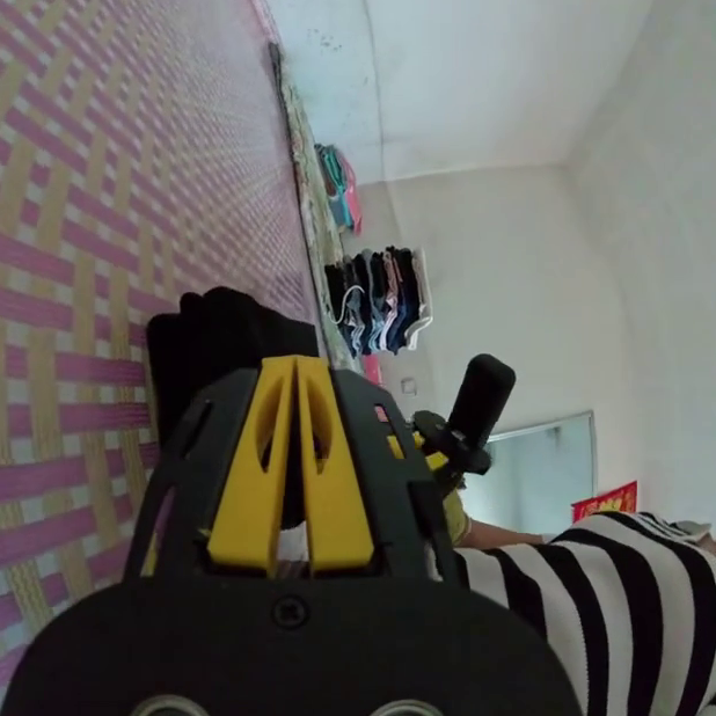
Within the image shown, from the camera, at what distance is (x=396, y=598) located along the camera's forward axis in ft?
0.16

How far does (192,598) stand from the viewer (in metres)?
0.04

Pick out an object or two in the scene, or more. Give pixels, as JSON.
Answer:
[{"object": "white wall", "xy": [535, 290]}, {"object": "pants", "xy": [223, 342]}]

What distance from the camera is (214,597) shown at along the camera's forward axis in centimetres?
4.5

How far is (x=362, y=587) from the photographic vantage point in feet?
0.17
